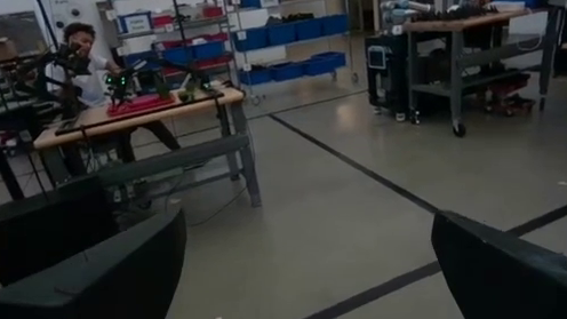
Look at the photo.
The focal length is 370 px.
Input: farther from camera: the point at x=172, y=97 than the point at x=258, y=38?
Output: No
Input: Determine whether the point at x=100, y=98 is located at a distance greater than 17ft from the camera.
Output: No
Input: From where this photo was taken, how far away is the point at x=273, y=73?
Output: Around 17.6ft
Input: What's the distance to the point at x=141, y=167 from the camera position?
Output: Around 7.6ft
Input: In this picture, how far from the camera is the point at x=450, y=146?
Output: Around 10.5ft
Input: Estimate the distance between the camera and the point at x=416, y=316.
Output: Around 5.3ft
